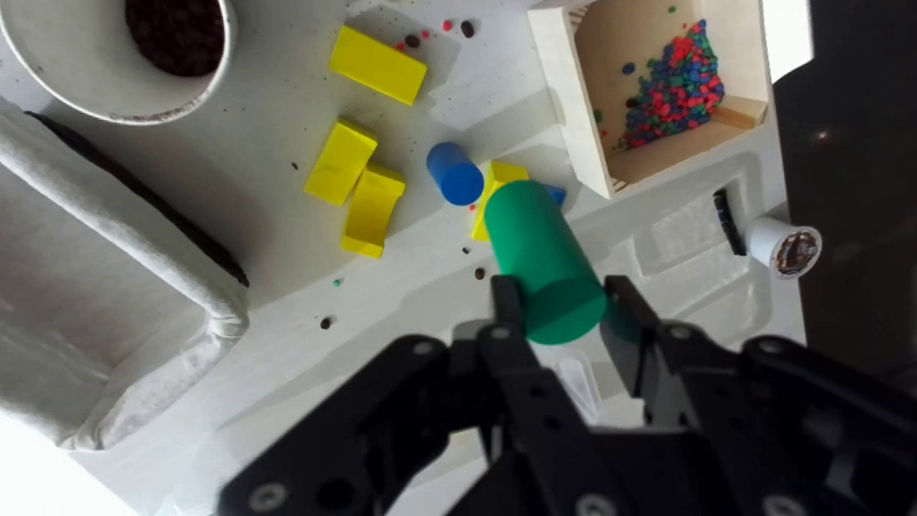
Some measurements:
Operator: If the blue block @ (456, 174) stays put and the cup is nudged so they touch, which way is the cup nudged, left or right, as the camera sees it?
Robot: Right
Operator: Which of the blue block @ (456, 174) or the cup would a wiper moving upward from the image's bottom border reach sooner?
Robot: The blue block
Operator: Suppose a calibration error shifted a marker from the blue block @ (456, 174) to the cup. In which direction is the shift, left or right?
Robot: Left
